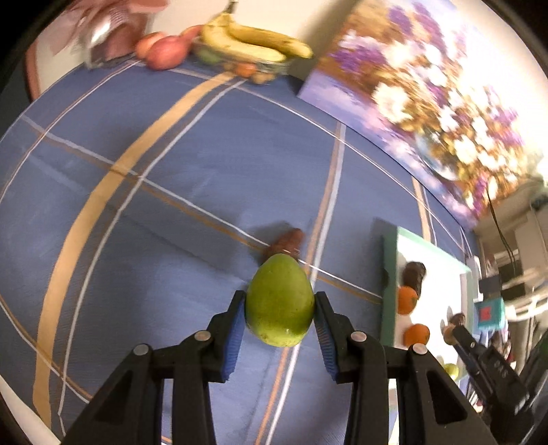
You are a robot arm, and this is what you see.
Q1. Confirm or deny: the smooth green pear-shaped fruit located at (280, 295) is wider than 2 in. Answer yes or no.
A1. no

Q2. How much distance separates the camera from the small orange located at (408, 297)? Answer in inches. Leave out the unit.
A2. 8.3

